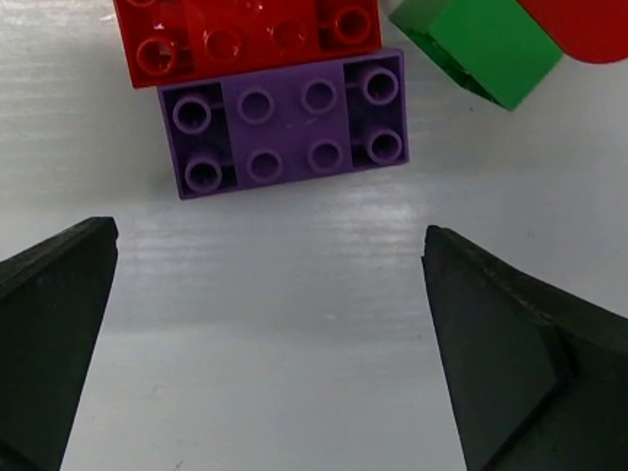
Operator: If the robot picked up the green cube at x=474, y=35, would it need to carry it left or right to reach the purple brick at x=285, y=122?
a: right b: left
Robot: b
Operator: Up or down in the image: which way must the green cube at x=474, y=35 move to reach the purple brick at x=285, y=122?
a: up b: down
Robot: b
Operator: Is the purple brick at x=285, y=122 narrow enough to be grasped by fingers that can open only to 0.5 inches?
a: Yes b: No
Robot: b
